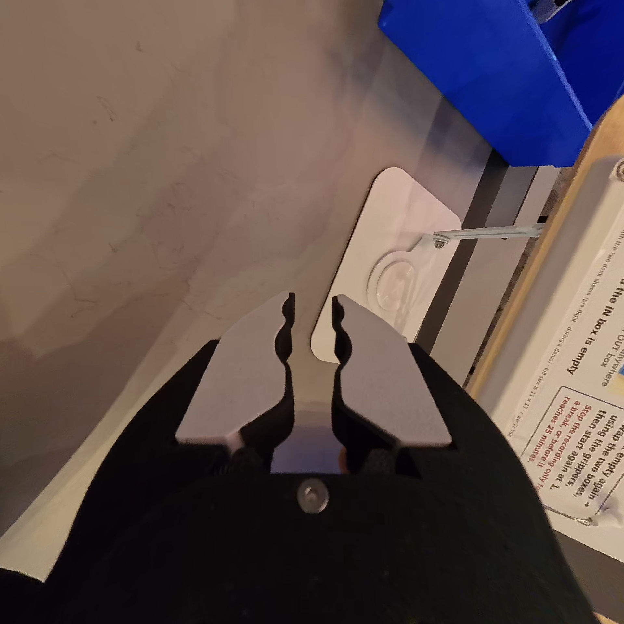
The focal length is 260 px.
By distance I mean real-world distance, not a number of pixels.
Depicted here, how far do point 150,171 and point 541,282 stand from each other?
0.879 feet

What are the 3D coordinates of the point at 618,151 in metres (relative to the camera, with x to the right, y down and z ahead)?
(0.176, -0.092, 0.150)

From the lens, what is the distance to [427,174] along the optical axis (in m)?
0.299

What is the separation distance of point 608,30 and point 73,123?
1.786ft

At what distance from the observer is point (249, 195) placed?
22.0cm

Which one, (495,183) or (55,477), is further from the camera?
(495,183)

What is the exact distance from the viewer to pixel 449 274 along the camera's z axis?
375 millimetres

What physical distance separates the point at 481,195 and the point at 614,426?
30.0cm

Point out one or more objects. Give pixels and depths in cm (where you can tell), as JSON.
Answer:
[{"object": "clear round fitting", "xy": [390, 270]}, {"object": "grey tabletop", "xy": [169, 169], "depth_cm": 18.9}, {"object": "wooden board", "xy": [564, 201], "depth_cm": 16.0}, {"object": "blue box", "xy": [500, 77], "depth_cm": 22.3}, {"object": "metal bracket", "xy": [479, 233], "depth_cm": 24.6}]

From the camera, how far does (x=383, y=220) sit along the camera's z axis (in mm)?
288

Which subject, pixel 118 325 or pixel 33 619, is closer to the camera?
pixel 33 619

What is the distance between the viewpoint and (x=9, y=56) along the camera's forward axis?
141 mm

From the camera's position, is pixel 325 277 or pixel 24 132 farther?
pixel 325 277

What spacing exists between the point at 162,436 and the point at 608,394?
0.242 metres

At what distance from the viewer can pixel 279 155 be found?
221 millimetres

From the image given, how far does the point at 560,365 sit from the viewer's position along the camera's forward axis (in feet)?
0.552

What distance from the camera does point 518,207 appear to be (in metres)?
0.400

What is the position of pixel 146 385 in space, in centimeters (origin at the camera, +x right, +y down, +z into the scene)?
(-14.5, 6.5, 22.9)
